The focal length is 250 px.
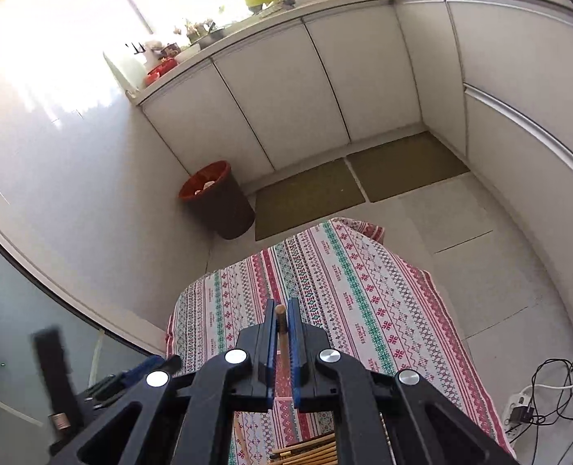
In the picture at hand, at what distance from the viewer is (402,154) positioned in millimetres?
1090

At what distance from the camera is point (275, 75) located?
35.76 inches

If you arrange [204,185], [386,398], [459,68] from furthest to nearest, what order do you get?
1. [204,185]
2. [459,68]
3. [386,398]

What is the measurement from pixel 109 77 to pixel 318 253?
111.4 centimetres

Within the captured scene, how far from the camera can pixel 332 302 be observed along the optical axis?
1.549ft

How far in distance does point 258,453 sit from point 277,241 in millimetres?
809

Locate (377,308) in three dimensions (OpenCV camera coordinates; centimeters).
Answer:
(16.7, 13.7, 42.5)

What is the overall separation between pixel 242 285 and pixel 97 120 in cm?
79.0

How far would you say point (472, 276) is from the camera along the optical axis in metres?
0.60

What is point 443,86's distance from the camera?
70.9cm

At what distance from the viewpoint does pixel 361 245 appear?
53.3 cm

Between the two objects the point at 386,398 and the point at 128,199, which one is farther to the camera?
the point at 128,199

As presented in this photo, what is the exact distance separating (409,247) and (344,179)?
49.0 cm

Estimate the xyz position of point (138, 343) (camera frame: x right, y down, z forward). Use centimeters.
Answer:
(-35.7, 26.4, 49.1)

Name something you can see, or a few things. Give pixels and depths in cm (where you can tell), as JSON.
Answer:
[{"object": "dark waste bin", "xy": [218, 204], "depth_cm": 102.8}, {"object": "small worktop", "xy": [373, 299], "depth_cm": 44.1}, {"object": "single wooden chopstick", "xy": [282, 323]}]

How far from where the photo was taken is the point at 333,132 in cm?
111.9

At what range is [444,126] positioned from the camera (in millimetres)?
861

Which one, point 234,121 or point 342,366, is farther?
point 234,121
